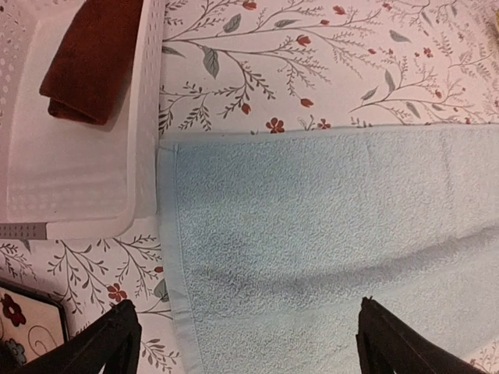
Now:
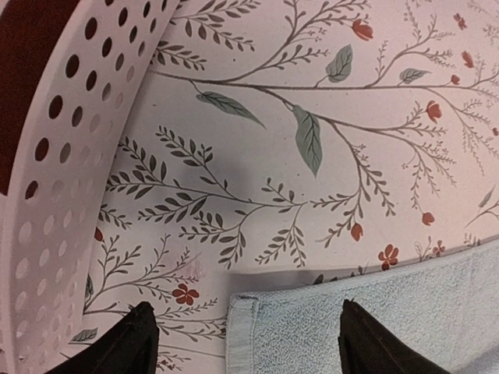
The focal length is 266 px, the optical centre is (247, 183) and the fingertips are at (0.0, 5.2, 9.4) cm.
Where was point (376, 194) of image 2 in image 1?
[258, 86]
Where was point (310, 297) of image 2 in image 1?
[214, 145]
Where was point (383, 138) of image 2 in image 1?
[262, 56]
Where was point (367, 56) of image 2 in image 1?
[251, 17]
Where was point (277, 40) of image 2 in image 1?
[195, 17]
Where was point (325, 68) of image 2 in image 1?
[222, 26]
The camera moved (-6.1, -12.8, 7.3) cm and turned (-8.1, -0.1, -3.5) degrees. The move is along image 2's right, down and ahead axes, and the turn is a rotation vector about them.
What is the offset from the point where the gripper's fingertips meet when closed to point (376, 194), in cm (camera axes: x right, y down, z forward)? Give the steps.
Match in image 1: (258, 86)
Lens distortion: large, but it mostly cancels out here
Corrected for the turn = (258, 86) rotated by (8.1, 0.1, 3.5) degrees = (267, 42)
Parallax in y = 42 − 194 = -152 px
Pixels from centre = 42 − 183 = -141 px
Depth = (focal length × move down − pixels from centre × move ahead) ÷ parallax = (266 × (-12.8) − (-141) × 7.3) ÷ (-152) = (-3404.8 − (-1029.3)) ÷ (-152) = -2375.5 ÷ (-152) = 15.6 cm
Right of the camera ≈ 8.2 cm
Down from the camera ≈ 0.7 cm
Offset = (right, down, depth) − fingertips = (8.2, 0.7, 15.6) − (0.0, 5.2, 9.4) = (8.2, -4.5, 6.2) cm
Is that point where the fingertips would close? no
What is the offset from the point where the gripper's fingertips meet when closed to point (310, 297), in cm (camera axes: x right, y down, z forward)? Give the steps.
Match in image 1: (214, 145)
Lens distortion: large, but it mostly cancels out here
Corrected for the turn = (214, 145) rotated by (8.1, 0.1, 3.5) degrees = (217, 104)
Parallax in y = 104 − 297 = -193 px
Pixels from centre = 104 − 183 = -79 px
Depth = (focal length × move down − pixels from centre × move ahead) ÷ parallax = (266 × (-12.8) − (-79) × 7.3) ÷ (-193) = (-3404.8 − (-576.7)) ÷ (-193) = -2828.1 ÷ (-193) = 14.7 cm
Right of the camera ≈ 3.8 cm
Down from the camera ≈ 6.8 cm
Offset = (right, down, depth) − fingertips = (3.8, 6.8, 14.7) − (0.0, 5.2, 9.4) = (3.8, 1.6, 5.3) cm
Is that point where the fingertips would close? no
